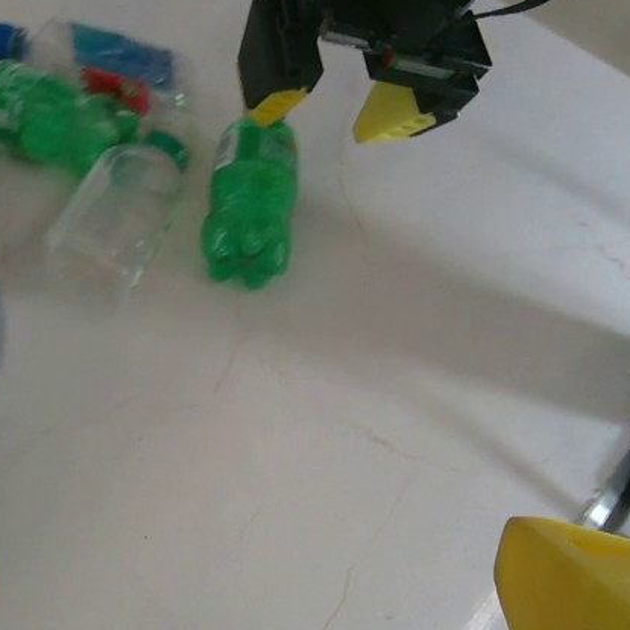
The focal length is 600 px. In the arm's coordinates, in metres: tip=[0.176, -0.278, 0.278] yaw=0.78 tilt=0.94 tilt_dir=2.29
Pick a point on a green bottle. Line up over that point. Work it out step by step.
Green bottle: pixel (254, 170)
Spot straight below the gripper: (201, 616)
Error right in the picture ≈ 0.028 m
Error up in the picture ≈ 0.259 m
Picture right, in the arm's axes = (cos(yaw), sin(yaw)) = (cos(0.78), sin(0.78)) = (0.711, 0.703)
Picture up, in the arm's axes = (-sin(yaw), cos(yaw)) = (-0.703, 0.711)
Move = error right · picture right + error up · picture up = 0.028 · (0.711, 0.703) + 0.259 · (-0.703, 0.711) = (-0.162, 0.204) m
Goal = tip + move = (0.176, -0.278) + (-0.162, 0.204) = (0.014, -0.074) m
Length of the move = √((-0.162)² + 0.204²) = 0.260 m
Already lined up (within 0.02 m)? 0.260 ≥ 0.02, so no
